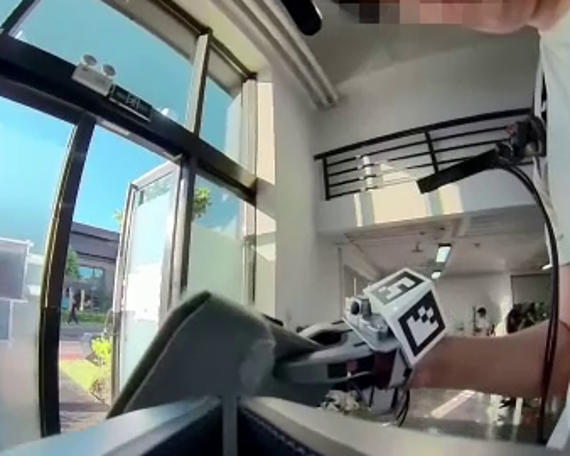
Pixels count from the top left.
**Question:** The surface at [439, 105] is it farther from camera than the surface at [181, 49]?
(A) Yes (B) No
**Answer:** (A) Yes

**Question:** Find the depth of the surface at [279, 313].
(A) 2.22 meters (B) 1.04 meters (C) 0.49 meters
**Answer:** (A) 2.22 meters

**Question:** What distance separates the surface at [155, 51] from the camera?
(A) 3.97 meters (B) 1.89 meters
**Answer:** (B) 1.89 meters

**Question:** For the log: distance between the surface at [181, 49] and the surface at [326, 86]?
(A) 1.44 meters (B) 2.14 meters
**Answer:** (B) 2.14 meters

